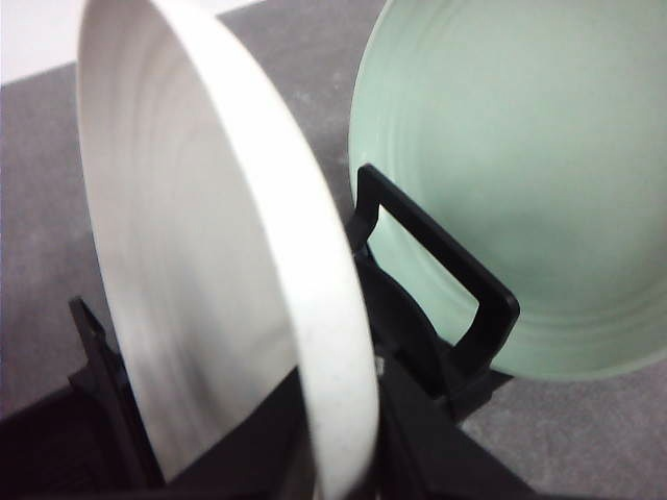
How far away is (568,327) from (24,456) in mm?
255

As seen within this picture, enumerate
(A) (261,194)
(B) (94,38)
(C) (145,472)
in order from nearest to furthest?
(A) (261,194), (B) (94,38), (C) (145,472)

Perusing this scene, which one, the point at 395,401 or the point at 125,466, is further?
the point at 125,466

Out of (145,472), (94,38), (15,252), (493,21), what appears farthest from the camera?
(15,252)

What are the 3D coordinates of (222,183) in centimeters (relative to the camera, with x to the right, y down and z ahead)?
(-4.2, -2.2, 15.9)

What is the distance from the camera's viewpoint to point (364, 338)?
3.16 inches

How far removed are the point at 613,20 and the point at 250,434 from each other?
0.195m

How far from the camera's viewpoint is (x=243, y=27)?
19.61 inches

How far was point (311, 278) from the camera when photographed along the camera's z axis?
7.5cm

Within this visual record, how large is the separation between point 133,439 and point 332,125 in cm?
27.2

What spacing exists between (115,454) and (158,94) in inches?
6.41

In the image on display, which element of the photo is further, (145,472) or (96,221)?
(96,221)

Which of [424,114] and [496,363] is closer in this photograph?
[496,363]

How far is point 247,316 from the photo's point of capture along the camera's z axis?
6.56 inches

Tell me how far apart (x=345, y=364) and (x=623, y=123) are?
6.67 inches

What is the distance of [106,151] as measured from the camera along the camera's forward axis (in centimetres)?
21.1

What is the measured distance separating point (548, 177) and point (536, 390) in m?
0.109

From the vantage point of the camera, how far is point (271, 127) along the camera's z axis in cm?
8.1

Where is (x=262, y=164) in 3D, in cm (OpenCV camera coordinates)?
(-1.4, -1.4, 7.6)

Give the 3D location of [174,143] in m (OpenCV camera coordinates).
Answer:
(-0.064, -0.039, 0.177)

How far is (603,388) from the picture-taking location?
244mm

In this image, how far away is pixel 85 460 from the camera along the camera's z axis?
22.1 cm

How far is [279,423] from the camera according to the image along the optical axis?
8.5 centimetres
